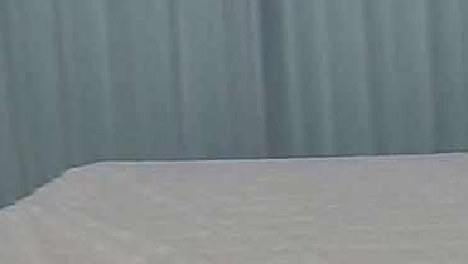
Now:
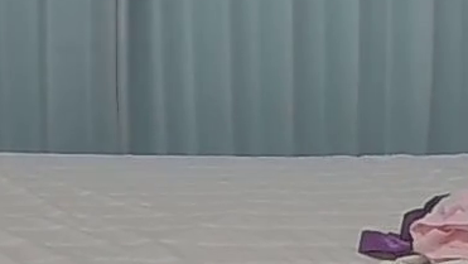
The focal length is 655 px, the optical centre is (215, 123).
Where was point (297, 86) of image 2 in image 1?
[435, 81]
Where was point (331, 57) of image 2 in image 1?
[467, 50]
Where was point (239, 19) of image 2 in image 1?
[371, 17]
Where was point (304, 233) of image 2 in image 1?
[454, 232]
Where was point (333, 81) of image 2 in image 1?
out of view
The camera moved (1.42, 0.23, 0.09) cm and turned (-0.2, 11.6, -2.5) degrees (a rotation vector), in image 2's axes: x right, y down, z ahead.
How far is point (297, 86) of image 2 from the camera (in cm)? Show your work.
Same point in image 1: (435, 81)
Lens distortion: too large to triangulate
Depth by eye ≈ 191.1 cm
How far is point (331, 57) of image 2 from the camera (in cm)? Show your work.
Same point in image 1: (467, 50)
Lens distortion: too large to triangulate
Depth by eye ≈ 190.2 cm
